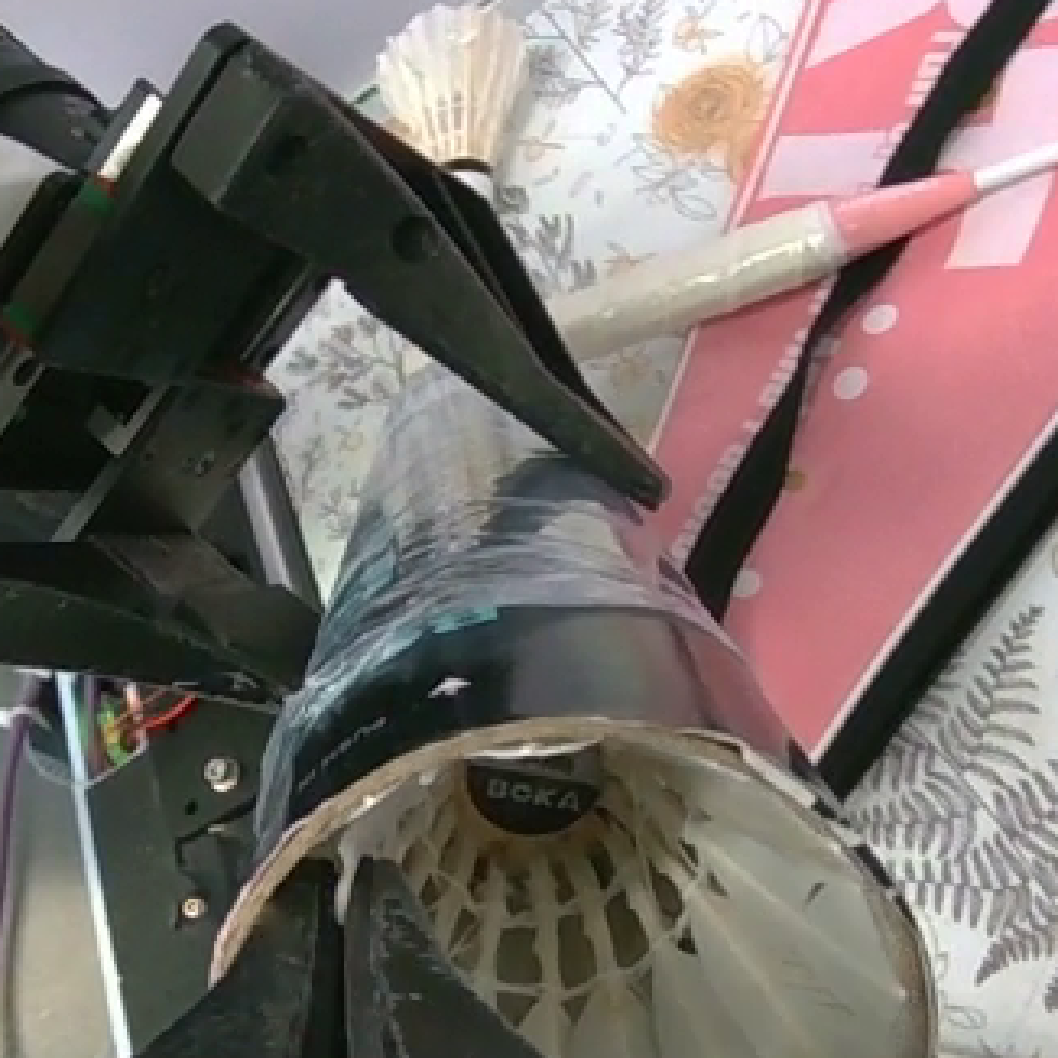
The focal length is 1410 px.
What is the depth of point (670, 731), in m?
0.129
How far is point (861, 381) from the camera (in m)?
0.466
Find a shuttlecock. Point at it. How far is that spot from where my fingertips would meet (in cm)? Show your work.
Where the fingertips would meet: at (346, 880), depth ≈ 14.9 cm
Shuttlecock: at (449, 60), depth ≈ 58.6 cm
Ahead = object depth - fingertip depth = 58.6 - 14.9 = 43.7 cm
Right of the fingertips ≈ 4.1 cm
Down from the fingertips ≈ -29.0 cm
Total distance = √(ahead² + right² + down²) = √(43.7² + 4.1² + (-29.0)²) = 52.6 cm
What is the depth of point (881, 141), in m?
0.490
